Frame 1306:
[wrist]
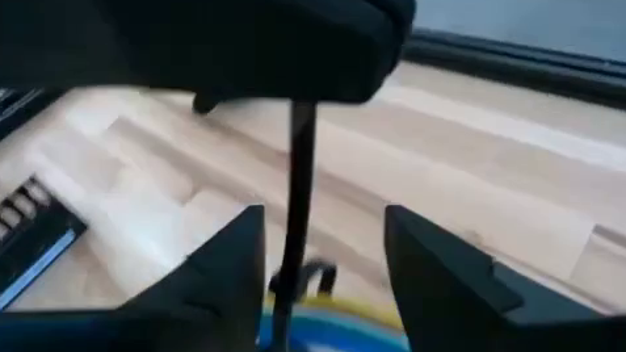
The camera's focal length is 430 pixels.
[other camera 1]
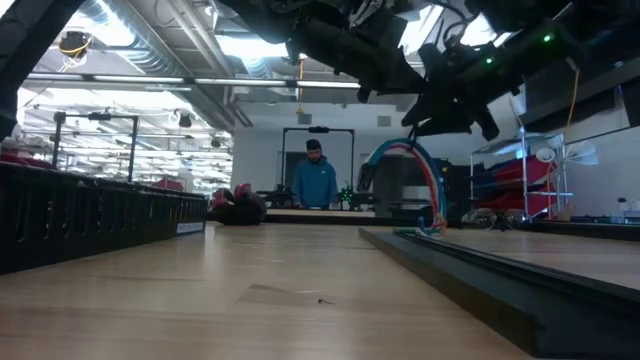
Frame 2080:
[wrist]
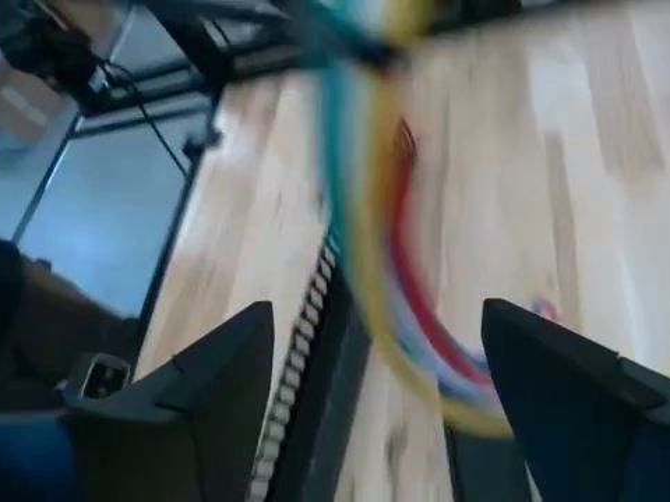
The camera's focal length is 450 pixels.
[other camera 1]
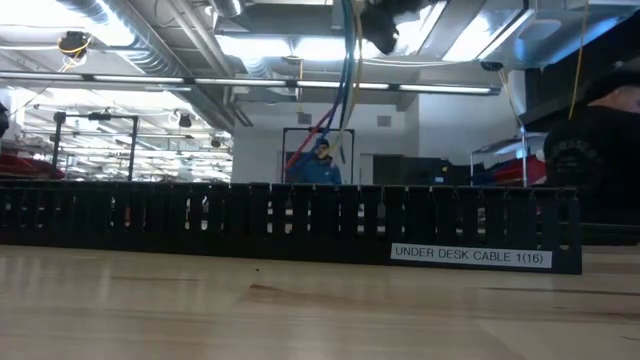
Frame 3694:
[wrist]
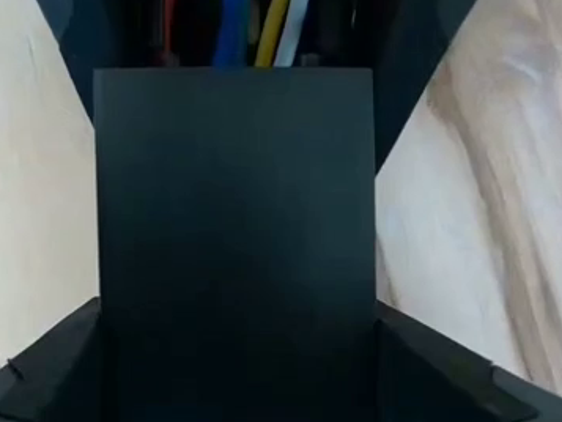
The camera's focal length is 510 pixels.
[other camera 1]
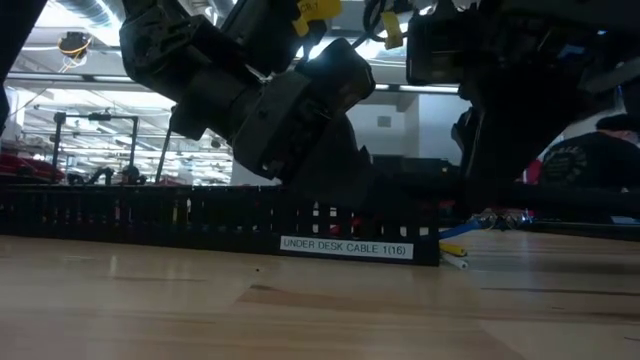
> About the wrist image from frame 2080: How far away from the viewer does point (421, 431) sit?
33.9 cm
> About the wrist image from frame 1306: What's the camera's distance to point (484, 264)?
7.6 cm
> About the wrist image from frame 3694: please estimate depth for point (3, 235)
13.9 cm
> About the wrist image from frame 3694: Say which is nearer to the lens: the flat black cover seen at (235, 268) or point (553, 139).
the flat black cover seen at (235, 268)
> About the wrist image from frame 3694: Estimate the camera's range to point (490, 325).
14.2 cm
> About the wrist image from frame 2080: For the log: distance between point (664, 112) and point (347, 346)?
33.9 cm
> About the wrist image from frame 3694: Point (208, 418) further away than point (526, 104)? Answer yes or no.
no
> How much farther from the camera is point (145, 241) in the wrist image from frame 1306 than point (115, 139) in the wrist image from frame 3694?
25.3 cm
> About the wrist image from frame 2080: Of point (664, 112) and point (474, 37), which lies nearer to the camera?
point (664, 112)
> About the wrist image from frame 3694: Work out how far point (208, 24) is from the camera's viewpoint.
11.6 cm
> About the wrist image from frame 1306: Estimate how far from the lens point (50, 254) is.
34.7 cm
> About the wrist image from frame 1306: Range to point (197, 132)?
41.3 cm
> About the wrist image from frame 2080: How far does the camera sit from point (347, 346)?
39.0 cm
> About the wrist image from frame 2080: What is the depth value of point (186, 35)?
57.6 cm
